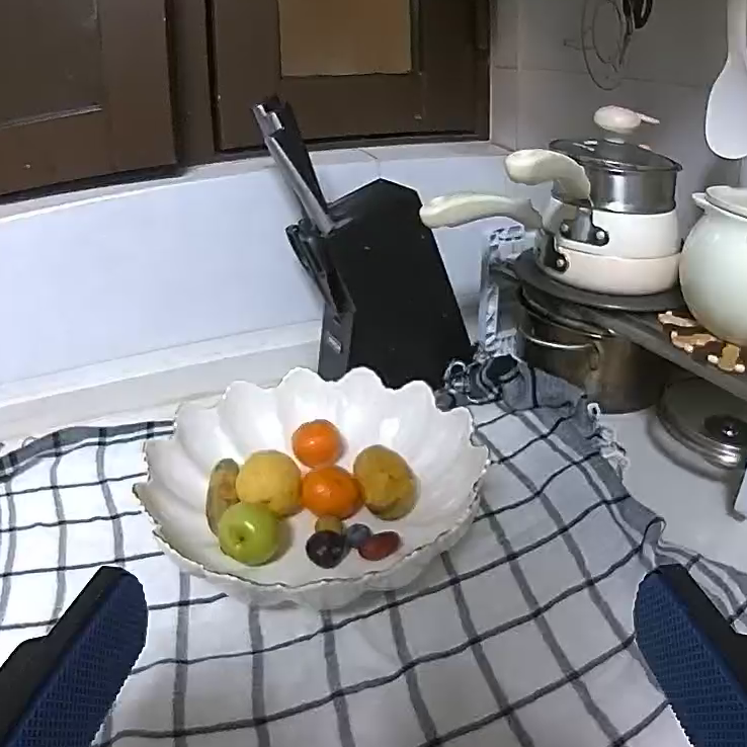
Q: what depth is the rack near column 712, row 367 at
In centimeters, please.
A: The camera is 49.0 cm from the rack near column 712, row 367.
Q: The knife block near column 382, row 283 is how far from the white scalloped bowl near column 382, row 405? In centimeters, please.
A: They're about 12.4 cm apart.
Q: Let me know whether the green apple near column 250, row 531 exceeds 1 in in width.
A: Yes
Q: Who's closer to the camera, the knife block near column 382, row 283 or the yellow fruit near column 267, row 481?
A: The yellow fruit is closest.
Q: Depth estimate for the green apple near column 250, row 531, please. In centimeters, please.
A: Depth: 44.9 cm.
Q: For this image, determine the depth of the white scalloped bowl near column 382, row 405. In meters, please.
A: I'd say 0.594 m.
